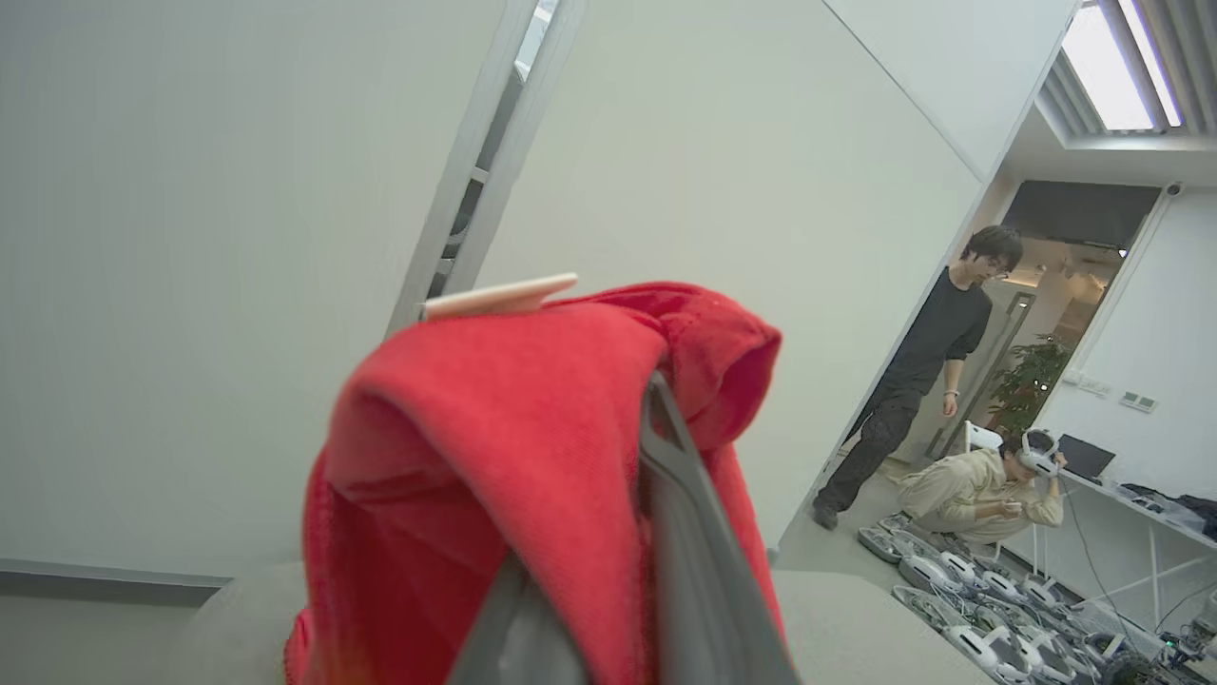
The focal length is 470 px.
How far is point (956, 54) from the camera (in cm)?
90.1
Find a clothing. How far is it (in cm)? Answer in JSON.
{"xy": [961, 483], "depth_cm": 233.8}
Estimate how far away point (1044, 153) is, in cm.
307.9
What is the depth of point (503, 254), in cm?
67.8
